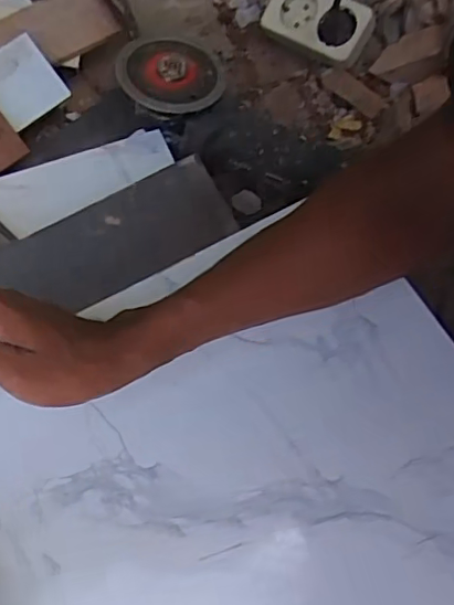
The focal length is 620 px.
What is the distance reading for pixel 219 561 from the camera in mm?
407

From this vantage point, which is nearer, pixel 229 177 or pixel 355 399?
pixel 355 399

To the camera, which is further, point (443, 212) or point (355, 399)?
point (355, 399)

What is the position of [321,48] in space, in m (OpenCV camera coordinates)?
(0.093, -0.263, 0.696)

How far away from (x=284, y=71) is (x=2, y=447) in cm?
50.6

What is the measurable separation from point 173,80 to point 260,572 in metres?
0.42

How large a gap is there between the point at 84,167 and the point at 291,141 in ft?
0.62

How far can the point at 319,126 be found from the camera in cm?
69.2

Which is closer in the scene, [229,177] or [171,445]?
[171,445]

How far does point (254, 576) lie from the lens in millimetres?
406

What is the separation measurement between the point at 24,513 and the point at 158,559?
9.3cm

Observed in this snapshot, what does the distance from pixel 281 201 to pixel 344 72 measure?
184 millimetres

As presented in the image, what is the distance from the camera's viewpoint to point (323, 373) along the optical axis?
0.47 metres

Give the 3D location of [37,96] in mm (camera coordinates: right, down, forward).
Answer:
(-182, -194, 582)

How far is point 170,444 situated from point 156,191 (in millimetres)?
229

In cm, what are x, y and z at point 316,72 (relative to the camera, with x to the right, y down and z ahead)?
(8.9, -24.2, 70.8)

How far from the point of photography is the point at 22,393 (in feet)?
1.12

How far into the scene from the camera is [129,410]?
431 millimetres

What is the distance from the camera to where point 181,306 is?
1.268 feet

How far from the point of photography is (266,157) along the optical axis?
23.55 inches

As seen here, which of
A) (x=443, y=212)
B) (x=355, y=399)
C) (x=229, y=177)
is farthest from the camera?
(x=229, y=177)

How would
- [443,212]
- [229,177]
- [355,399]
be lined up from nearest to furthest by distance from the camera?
[443,212] < [355,399] < [229,177]

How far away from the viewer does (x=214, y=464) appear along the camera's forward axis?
431mm
